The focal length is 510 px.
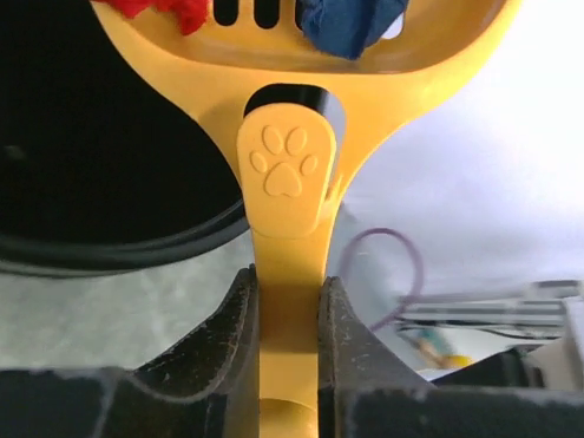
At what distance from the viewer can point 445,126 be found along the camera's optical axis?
56.3 cm

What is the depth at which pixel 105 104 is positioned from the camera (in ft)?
1.051

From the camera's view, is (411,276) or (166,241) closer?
(166,241)

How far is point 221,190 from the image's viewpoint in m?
0.199

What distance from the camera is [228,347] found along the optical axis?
0.323ft

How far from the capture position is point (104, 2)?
0.110m

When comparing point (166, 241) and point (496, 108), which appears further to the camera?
point (496, 108)

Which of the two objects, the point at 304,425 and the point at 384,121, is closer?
the point at 384,121

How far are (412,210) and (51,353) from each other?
472 mm

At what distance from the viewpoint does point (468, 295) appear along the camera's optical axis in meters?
0.808

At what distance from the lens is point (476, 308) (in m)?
0.796

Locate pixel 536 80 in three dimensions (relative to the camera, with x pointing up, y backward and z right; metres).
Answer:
(0.135, -0.483, 0.239)

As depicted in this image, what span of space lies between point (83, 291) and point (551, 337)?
2.087ft

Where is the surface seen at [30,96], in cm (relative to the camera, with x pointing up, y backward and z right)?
(8.8, -37.5, -18.8)

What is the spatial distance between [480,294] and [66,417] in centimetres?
82.6

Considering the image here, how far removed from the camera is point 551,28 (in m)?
0.441

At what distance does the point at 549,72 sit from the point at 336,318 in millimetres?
462

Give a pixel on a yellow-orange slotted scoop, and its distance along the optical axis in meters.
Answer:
[293, 91], 0.109 meters
